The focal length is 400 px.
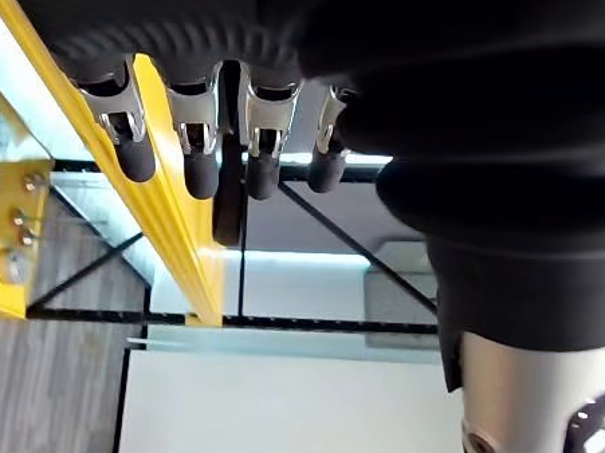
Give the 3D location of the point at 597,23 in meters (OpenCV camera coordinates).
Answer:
(0.032, -0.022, 0.046)

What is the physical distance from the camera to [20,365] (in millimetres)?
1285

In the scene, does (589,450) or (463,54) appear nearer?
(463,54)

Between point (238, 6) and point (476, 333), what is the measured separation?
5.08 inches

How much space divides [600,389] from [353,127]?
5.51 inches

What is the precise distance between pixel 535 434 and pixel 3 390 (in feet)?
5.026

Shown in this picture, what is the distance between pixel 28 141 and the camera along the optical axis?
930mm

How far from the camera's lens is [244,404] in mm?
2273

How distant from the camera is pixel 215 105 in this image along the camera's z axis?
147mm

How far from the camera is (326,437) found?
2.259m

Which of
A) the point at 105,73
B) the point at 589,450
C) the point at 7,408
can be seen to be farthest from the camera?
the point at 7,408

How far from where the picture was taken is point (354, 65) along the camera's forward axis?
0.066 metres

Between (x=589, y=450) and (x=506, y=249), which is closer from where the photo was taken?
(x=506, y=249)

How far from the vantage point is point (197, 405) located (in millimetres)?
2243

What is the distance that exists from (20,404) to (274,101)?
1632 mm

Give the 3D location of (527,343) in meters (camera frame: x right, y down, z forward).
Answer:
(0.074, 0.039, 0.134)

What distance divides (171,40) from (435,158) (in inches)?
2.26

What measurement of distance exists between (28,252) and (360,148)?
1.080 metres

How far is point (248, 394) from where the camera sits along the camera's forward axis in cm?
229.3

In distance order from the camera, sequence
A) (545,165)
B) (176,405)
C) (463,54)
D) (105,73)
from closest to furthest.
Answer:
(463,54), (545,165), (105,73), (176,405)

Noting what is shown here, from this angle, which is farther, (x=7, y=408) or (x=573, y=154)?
(x=7, y=408)

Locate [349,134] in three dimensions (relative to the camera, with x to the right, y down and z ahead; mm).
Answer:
(10, -19, 87)

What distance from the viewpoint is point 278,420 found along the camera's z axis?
2263 millimetres
